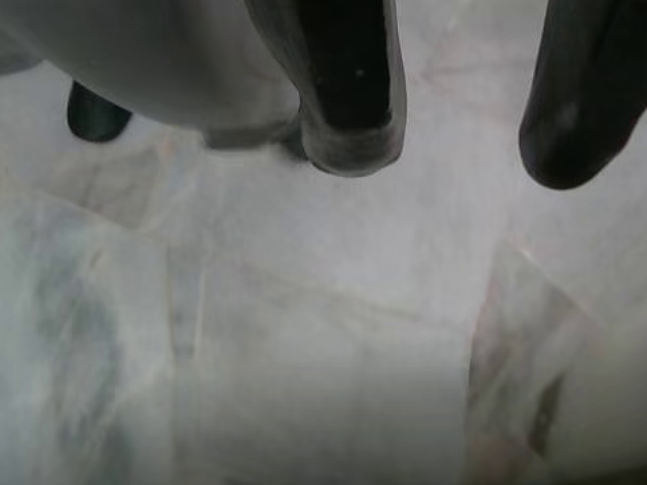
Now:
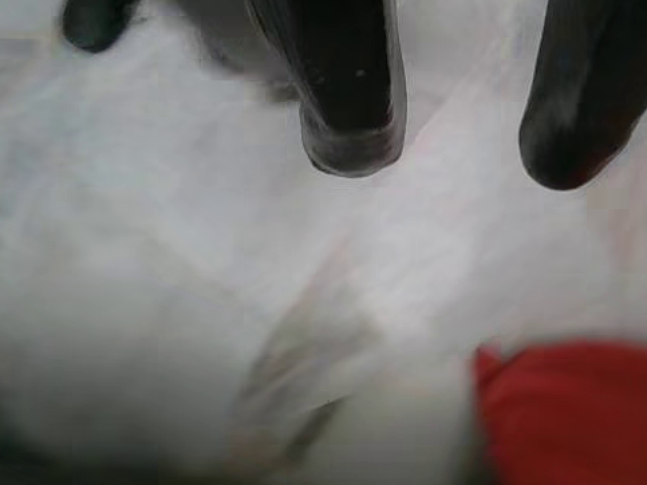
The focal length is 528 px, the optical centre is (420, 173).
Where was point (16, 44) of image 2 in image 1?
[143, 158]
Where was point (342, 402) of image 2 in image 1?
[563, 377]
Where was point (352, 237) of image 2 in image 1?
[513, 219]
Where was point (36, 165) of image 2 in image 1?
[200, 263]
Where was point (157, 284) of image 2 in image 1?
[350, 332]
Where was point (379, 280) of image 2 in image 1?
[553, 249]
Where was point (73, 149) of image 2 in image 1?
[227, 235]
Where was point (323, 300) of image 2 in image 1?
[509, 288]
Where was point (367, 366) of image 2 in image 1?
[572, 334]
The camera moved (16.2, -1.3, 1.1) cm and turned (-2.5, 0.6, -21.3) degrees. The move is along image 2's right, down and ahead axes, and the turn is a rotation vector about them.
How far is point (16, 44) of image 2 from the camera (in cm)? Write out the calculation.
Same point in image 1: (143, 158)
Lens distortion: too large to triangulate
Depth by eye ≈ 58.3 cm
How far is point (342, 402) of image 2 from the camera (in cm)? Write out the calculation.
Same point in image 1: (563, 377)
Lens distortion: small
With the camera's turn undone = (563, 377) rotated by (2.5, -0.6, 21.3) degrees = (477, 387)
Parallax in x = 477 - 342 = 135 px
Pixels from centre = 477 - 420 = 57 px
Depth = (focal length * move right - pixels from centre * move ahead) / parallax = (528 * 16.2 - 57 * 1.1) / 135 = (8553.6 - 62.7) / 135 = 8490.9 / 135 = 62.9 cm
